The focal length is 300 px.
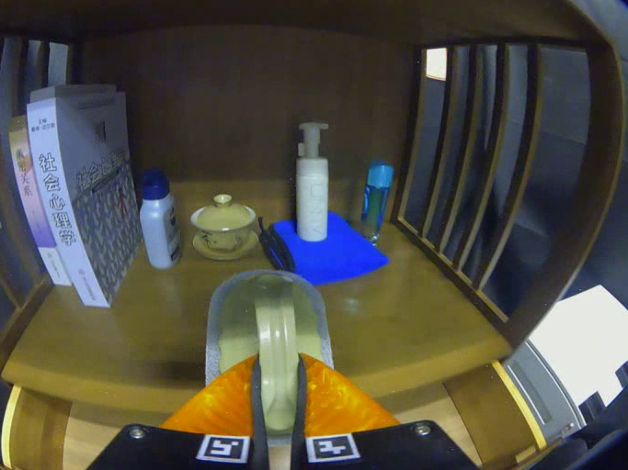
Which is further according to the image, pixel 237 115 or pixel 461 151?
pixel 237 115

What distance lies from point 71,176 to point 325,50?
14.81 inches

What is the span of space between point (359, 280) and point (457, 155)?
0.23m

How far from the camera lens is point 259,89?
36.9cm

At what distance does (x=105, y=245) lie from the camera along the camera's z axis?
0.26 metres

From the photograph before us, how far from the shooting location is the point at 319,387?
0.10m

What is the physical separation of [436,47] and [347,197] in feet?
1.06

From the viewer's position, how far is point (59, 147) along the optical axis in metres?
0.16

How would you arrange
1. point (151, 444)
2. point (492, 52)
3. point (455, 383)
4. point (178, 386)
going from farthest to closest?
point (455, 383), point (492, 52), point (178, 386), point (151, 444)

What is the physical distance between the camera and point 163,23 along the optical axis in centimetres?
25.9

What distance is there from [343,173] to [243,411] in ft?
1.43

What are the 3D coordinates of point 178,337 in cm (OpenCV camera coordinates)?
(-12.3, 11.1, 24.5)

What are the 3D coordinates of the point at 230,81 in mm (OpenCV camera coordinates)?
(-108, -243, 351)

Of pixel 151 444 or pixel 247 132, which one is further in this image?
pixel 247 132

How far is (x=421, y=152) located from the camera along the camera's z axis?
0.45 m

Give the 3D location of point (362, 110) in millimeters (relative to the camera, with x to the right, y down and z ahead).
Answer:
(80, -217, 423)

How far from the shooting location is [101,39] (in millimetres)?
252

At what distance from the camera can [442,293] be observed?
13.71 inches

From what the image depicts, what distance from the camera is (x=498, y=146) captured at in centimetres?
27.9

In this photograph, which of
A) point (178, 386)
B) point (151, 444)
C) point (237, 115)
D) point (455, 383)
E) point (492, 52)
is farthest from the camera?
point (237, 115)

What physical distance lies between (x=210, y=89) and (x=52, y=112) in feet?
0.80

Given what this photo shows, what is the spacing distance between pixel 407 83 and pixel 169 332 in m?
0.51
